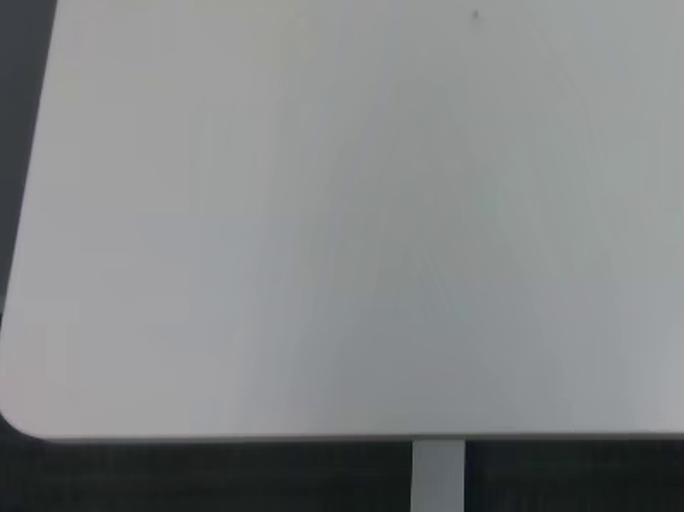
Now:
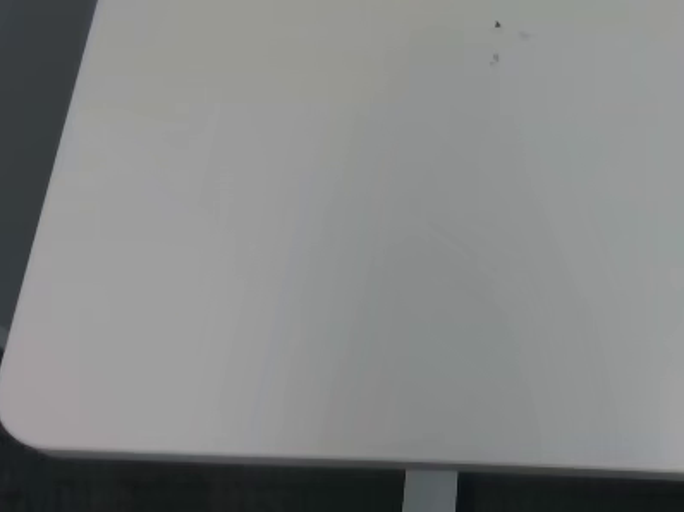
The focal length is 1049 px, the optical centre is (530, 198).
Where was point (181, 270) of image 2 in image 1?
[170, 253]
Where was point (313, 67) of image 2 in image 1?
[290, 35]
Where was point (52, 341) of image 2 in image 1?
[46, 331]
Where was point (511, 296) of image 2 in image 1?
[505, 263]
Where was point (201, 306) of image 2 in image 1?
[194, 289]
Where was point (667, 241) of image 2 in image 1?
[660, 198]
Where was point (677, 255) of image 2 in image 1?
[671, 212]
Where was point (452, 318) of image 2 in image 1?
[448, 288]
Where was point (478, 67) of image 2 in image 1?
[460, 27]
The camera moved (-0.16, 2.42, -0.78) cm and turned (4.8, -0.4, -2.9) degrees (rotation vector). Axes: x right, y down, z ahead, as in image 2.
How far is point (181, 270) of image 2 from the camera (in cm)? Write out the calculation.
In image 1: (170, 253)
Lens distortion: small
With the camera's turn undone = (170, 253) rotated by (-4.8, 0.4, 2.9) degrees = (171, 323)
Disparity in y = 323 - 270 = 53 px
Pixels from centre = 323 - 198 = 125 px
Depth = (focal length * move down - pixels from centre * move ahead) / disparity = (1049 * 2.42 - 125 * (-0.78)) / 53 = (2538.58 - (-97.5)) / 53 = 2636.08 / 53 = 49.7 cm
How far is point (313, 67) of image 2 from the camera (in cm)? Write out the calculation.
In image 1: (290, 35)
Lens distortion: small
With the camera's turn undone = (290, 35) rotated by (-4.8, 0.4, 2.9) degrees = (306, 113)
Disparity in y = 113 - 67 = 46 px
Pixels from centre = 113 - 198 = -85 px
Depth = (focal length * move down - pixels from centre * move ahead) / disparity = (1049 * 2.42 - (-85) * (-0.78)) / 46 = (2538.58 - 66.3) / 46 = 2472.28 / 46 = 53.7 cm
